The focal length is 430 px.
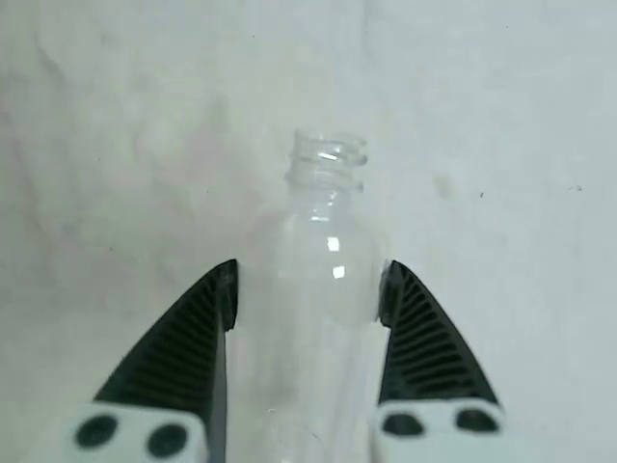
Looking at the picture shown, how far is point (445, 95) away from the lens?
0.600ft

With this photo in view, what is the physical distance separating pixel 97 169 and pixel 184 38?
63 millimetres

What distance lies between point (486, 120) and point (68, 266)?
0.178 meters

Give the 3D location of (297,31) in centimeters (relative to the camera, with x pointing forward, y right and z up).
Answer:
(17.9, -0.8, 8.2)

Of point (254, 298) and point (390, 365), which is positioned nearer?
point (390, 365)

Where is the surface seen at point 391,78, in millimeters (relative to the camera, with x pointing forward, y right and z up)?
(181, 31, 64)

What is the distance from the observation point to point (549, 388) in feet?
0.603

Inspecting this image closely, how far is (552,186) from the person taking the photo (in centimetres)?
18.6

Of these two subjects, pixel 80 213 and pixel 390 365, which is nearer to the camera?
pixel 390 365

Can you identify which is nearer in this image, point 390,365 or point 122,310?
point 390,365

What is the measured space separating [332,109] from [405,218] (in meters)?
0.054

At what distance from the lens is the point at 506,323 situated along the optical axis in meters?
0.183

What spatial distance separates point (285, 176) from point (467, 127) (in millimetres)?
79

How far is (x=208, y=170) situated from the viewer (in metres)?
0.173

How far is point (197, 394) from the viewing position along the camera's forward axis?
0.087m

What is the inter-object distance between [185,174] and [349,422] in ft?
0.380

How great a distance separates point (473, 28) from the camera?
0.185 metres

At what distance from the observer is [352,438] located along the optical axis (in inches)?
6.58

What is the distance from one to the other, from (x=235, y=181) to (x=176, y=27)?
0.219 feet

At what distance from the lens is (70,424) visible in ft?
0.239

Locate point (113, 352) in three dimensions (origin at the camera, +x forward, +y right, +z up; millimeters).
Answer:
(168, -78, -46)
